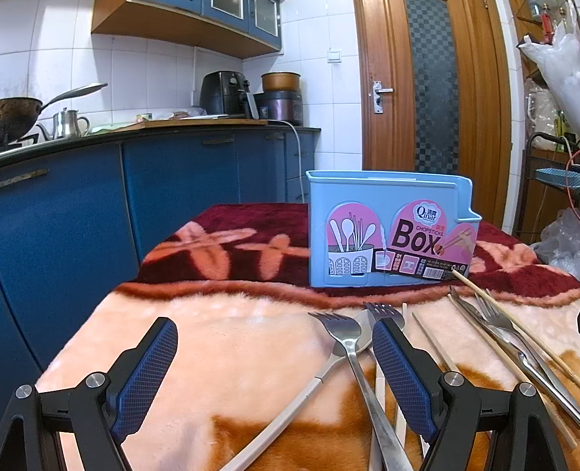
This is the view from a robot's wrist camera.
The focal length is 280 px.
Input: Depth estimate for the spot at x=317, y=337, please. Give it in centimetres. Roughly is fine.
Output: 20 cm, roughly.
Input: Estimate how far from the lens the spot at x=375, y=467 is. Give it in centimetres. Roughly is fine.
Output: I'd estimate 10 cm.
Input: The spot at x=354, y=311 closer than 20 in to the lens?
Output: Yes.
